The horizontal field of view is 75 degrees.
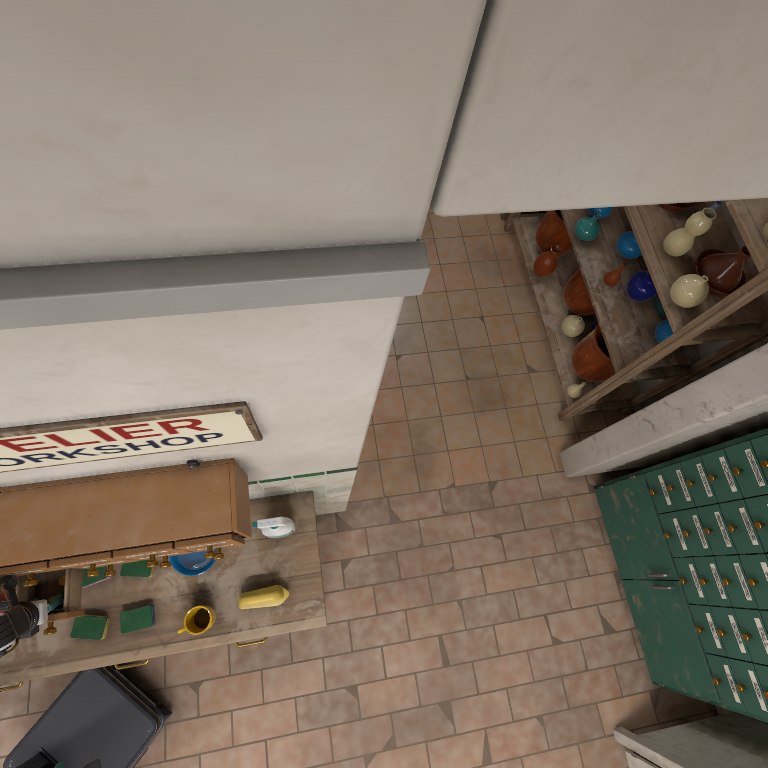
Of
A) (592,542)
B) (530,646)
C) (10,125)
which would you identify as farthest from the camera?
(592,542)

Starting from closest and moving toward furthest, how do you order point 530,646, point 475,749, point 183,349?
point 183,349, point 475,749, point 530,646

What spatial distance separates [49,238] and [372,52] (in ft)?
0.99

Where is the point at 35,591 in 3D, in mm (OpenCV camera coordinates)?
(-852, 508, 1209)

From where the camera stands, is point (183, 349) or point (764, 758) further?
point (764, 758)

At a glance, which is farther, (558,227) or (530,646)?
(558,227)

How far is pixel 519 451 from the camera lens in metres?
2.82

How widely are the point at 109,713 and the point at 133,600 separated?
0.78 m

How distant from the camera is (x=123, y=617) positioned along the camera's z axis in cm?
155.7

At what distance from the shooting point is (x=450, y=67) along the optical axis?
1.061 feet

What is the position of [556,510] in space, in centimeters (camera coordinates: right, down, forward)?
(95.1, 69.7, 272.5)

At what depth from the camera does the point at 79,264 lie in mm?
443

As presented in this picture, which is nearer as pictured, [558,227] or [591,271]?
[591,271]

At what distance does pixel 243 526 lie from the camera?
3.972 feet

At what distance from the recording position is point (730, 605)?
6.261ft

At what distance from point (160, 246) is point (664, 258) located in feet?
7.06

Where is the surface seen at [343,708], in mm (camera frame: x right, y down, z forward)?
(-187, 1500, 2286)

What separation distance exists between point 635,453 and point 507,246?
167.1 cm

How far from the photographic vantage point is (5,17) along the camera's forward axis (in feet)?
0.84

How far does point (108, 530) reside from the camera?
109.3cm

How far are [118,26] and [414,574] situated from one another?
2560mm

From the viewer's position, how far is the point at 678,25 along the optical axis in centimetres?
32.1

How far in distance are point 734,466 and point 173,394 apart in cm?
195.1
